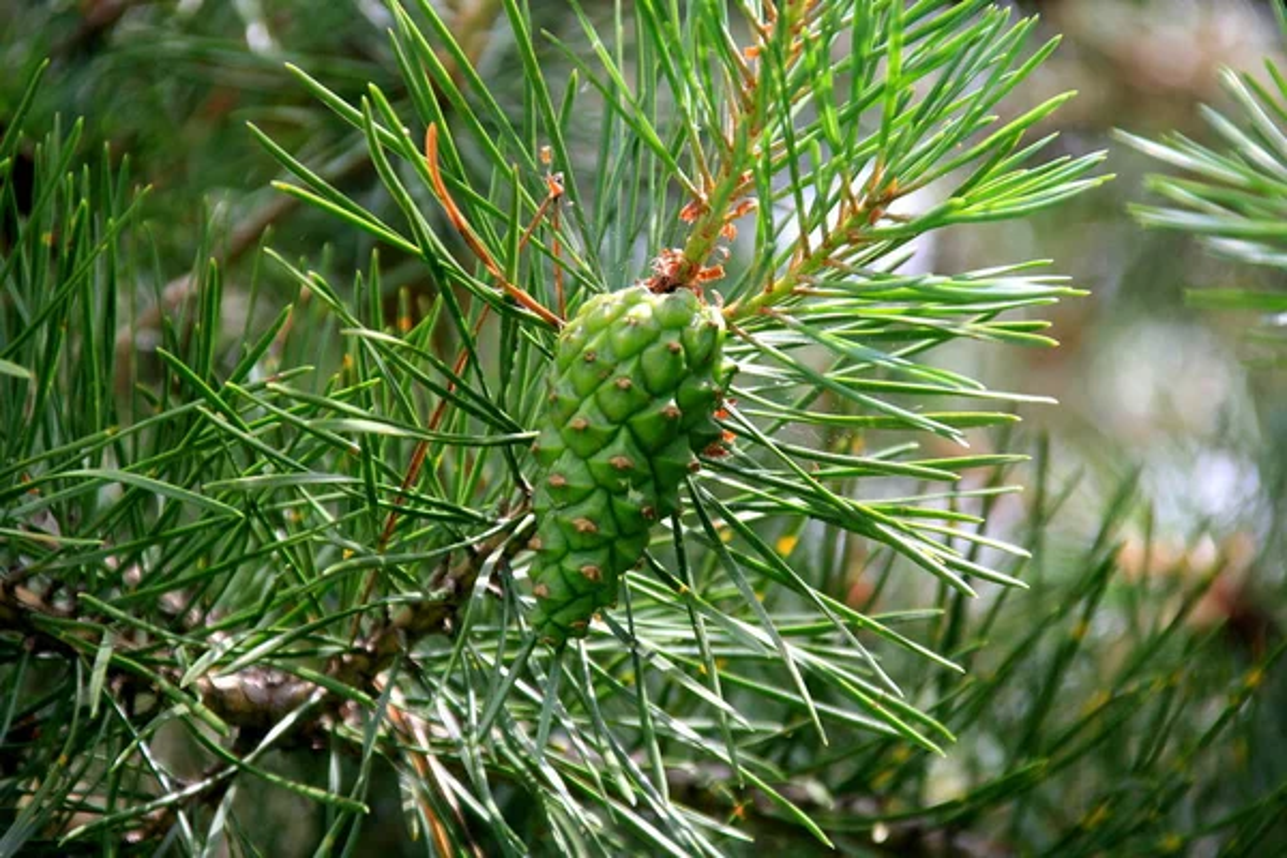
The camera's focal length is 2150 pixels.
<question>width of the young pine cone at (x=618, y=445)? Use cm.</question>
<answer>1.9</answer>
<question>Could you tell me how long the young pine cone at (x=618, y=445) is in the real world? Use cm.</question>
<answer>4.6</answer>
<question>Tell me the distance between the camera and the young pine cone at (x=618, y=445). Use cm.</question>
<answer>26.2</answer>
